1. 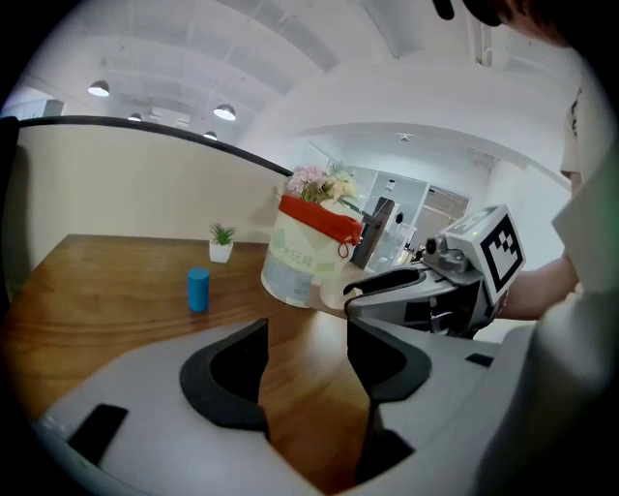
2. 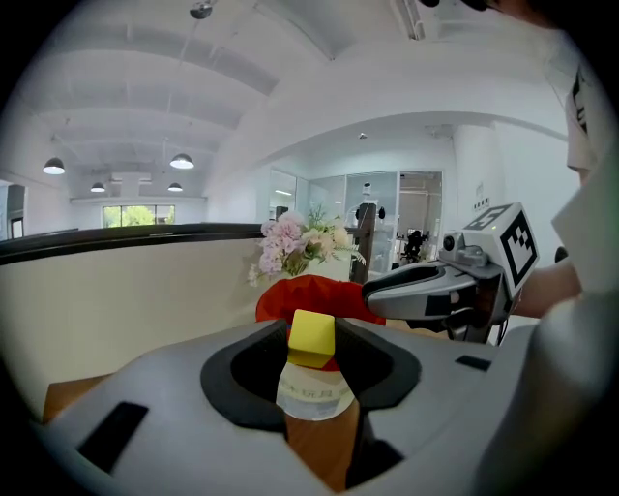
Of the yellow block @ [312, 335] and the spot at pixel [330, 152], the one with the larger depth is the spot at pixel [330, 152].
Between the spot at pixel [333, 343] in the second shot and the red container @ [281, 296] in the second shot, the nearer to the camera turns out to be the spot at pixel [333, 343] in the second shot.
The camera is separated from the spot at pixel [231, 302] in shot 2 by 337 mm.
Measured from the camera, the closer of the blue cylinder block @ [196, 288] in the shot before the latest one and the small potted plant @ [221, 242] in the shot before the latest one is the blue cylinder block.
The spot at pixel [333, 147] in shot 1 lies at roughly 3406 mm from the camera.
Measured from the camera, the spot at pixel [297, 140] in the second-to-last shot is 2927 mm away.
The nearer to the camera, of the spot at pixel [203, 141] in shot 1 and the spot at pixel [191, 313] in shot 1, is the spot at pixel [191, 313] in shot 1.
